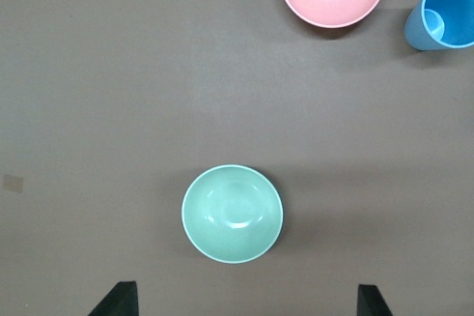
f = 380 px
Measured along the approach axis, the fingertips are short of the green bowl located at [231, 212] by 0.373 m.
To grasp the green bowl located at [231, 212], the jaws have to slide left.
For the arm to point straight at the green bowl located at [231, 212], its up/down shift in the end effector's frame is 0.065 m down.
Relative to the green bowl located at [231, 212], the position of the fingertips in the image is lower.
